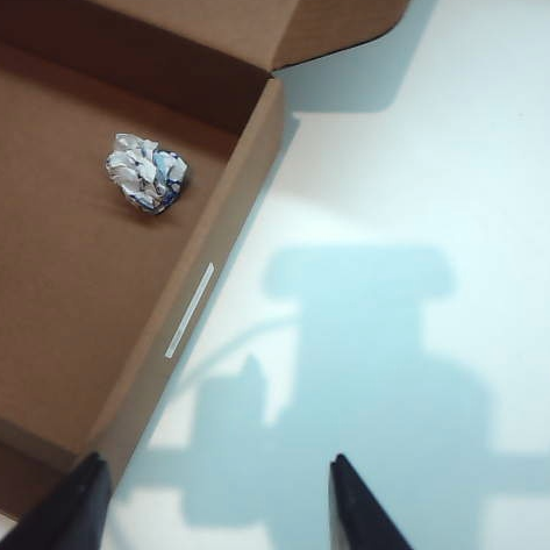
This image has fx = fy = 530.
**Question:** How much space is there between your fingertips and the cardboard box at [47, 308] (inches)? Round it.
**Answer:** 7 in

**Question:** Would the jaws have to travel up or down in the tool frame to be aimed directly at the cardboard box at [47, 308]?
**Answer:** down

